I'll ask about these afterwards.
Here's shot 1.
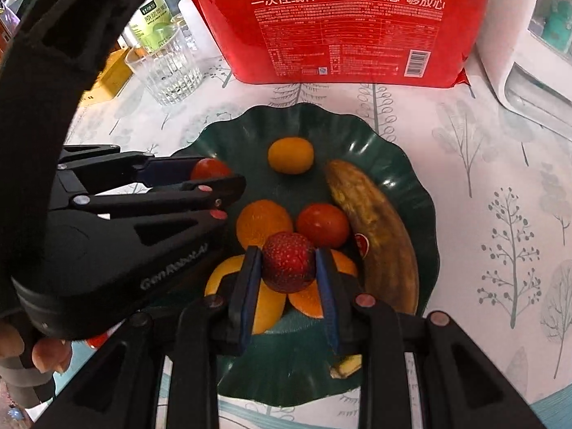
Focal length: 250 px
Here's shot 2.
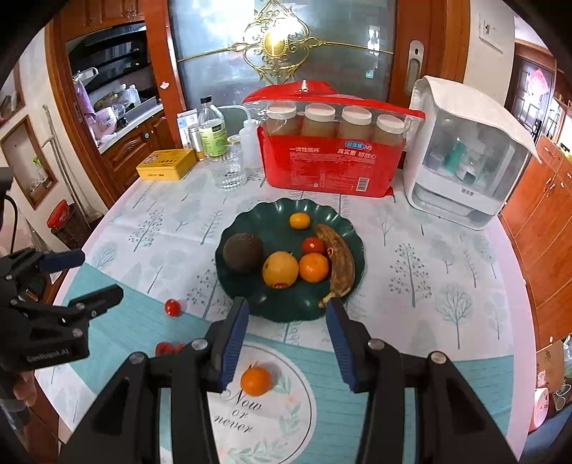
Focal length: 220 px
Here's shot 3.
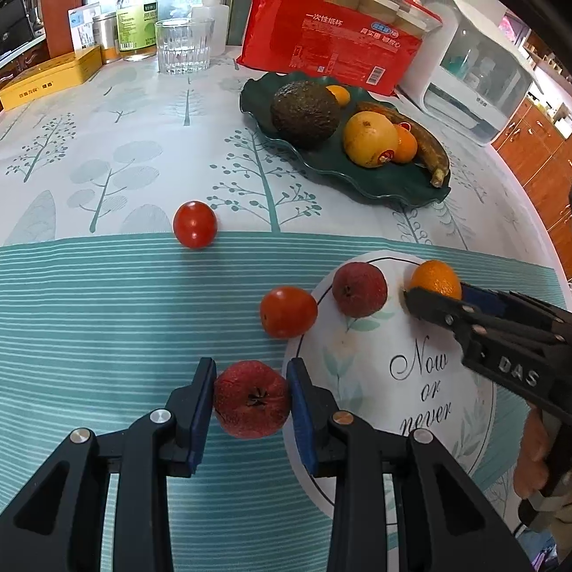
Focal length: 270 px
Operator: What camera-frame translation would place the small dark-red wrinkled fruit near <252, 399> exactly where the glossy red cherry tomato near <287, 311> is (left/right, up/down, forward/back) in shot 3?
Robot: right by 1.8 cm; up by 3.2 cm; forward by 3.5 cm
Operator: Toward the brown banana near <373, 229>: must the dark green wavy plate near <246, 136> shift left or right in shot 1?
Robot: right
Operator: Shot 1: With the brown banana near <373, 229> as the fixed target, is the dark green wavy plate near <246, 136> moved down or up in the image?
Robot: down
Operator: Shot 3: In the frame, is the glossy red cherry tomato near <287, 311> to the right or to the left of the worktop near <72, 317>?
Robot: right
